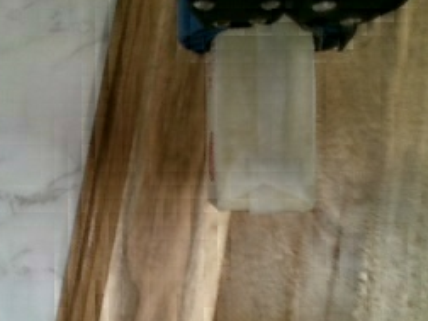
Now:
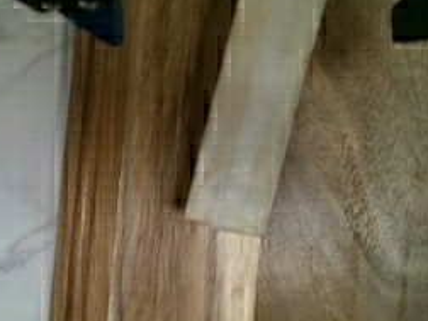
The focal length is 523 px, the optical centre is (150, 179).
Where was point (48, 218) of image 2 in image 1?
[78, 166]
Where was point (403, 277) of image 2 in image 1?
[339, 227]
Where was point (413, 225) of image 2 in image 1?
[350, 188]
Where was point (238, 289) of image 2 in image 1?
[214, 226]
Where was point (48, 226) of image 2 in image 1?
[77, 172]
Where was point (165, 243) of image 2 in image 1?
[163, 187]
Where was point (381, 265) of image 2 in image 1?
[322, 217]
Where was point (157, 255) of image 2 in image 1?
[156, 196]
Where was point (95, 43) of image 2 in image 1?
[126, 36]
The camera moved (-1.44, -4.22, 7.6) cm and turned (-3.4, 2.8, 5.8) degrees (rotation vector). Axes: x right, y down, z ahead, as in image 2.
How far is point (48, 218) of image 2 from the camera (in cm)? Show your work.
In image 1: (78, 166)
Lens distortion: small
Corrected for the turn = (78, 166) rotated by (3.4, -2.8, -5.8) degrees = (49, 143)
Parallax in y = 143 − 218 = -75 px
Pixels from centre = 143 − 179 = -36 px
Depth = (focal length × move down − pixels from centre × move ahead) ÷ parallax = (523 × (-4.22) − (-36) × 7.6) ÷ (-75) = (-2207.06 − (-273.6)) ÷ (-75) = -1933.46 ÷ (-75) = 25.8 cm
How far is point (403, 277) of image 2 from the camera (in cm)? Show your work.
In image 1: (339, 227)
Lens distortion: small
Corrected for the turn = (339, 227) rotated by (3.4, -2.8, -5.8) degrees = (312, 178)
Parallax in y = 178 − 277 = -99 px
Pixels from centre = 178 − 179 = -1 px
Depth = (focal length × move down − pixels from centre × move ahead) ÷ parallax = (523 × (-4.22) − (-1) × 7.6) ÷ (-99) = (-2207.06 − (-7.6)) ÷ (-99) = -2199.46 ÷ (-99) = 22.2 cm
